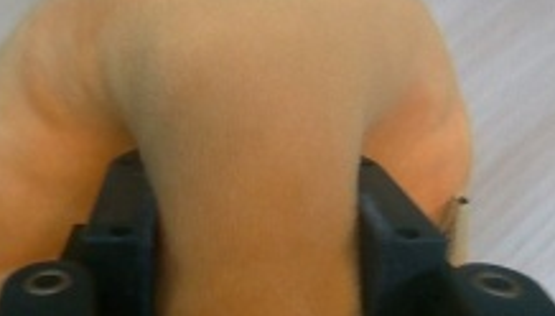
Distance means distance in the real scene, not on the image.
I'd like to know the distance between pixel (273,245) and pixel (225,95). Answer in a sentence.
I get 0.025 m.
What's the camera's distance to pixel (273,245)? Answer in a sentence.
I'd estimate 0.084 m.
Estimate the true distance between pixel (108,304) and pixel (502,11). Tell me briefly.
Looks like 0.193 m.
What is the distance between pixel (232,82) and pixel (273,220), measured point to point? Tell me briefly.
Somewhere around 0.023 m.
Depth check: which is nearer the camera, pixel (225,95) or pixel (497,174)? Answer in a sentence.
It looks like pixel (225,95) is nearer.
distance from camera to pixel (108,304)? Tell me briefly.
Around 0.077 m.
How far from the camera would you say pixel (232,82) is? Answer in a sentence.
I'd estimate 0.089 m.
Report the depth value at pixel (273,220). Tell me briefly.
Around 0.085 m.
